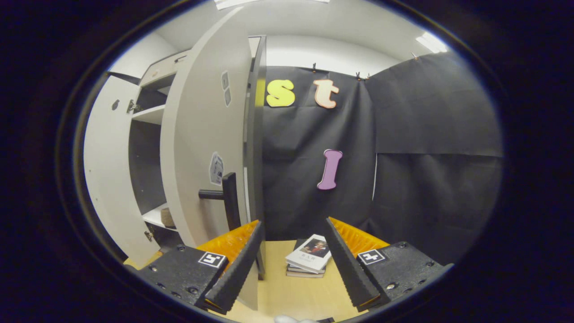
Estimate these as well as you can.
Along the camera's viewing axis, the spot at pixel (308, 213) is 0.911 metres out.
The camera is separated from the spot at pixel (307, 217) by 0.913 metres.
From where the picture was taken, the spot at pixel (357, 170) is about 0.902 metres away.
